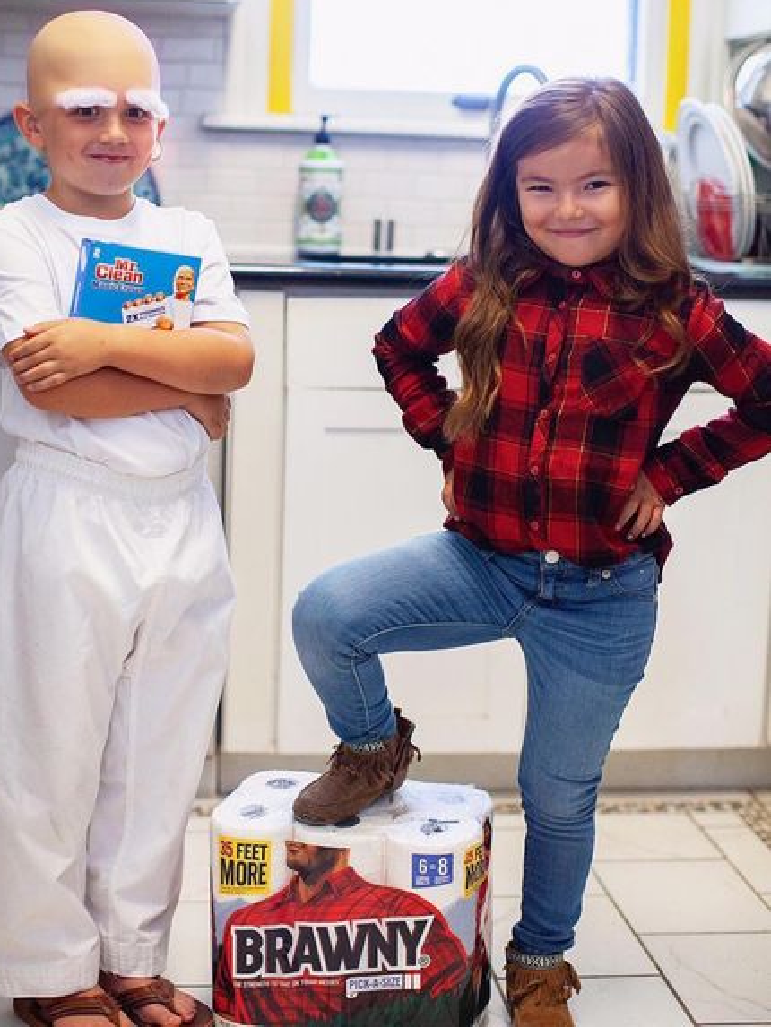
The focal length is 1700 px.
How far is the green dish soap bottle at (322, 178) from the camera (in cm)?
345.1
